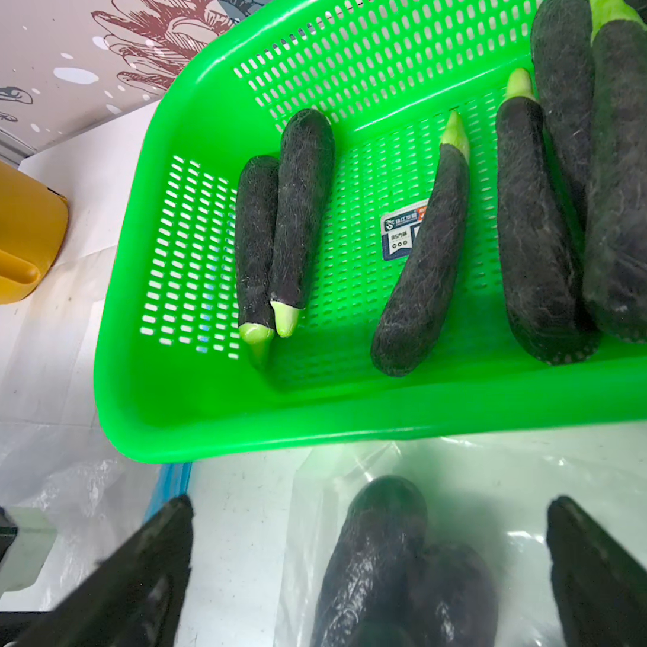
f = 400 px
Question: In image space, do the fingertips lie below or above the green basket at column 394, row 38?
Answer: below

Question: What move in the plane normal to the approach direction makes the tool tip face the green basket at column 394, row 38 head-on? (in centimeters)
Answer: 1.4 to the right; 10.9 up

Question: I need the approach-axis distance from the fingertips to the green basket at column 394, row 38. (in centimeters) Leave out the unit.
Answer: 24.8

